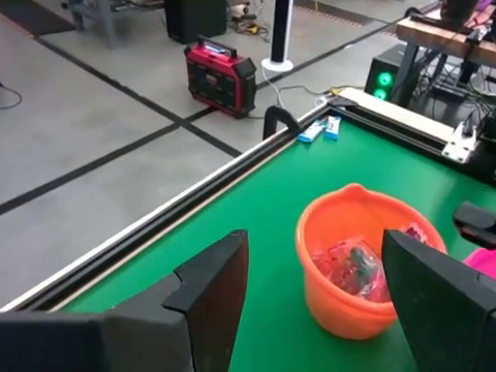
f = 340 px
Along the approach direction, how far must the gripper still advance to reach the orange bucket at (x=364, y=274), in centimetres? Roughly 24.1 cm.
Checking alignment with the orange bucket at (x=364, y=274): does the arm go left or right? Right.
